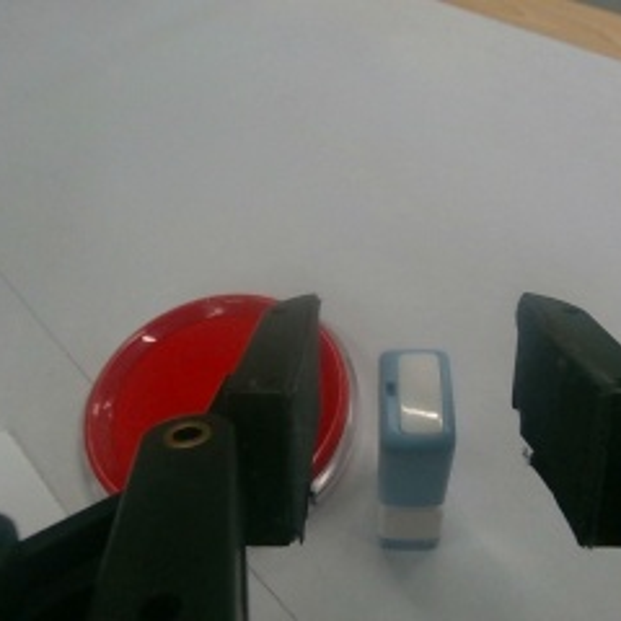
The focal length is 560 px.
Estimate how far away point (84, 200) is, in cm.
24.3
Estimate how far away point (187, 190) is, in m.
0.245
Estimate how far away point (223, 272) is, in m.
0.212
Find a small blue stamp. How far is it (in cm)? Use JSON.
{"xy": [415, 448], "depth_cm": 10.3}
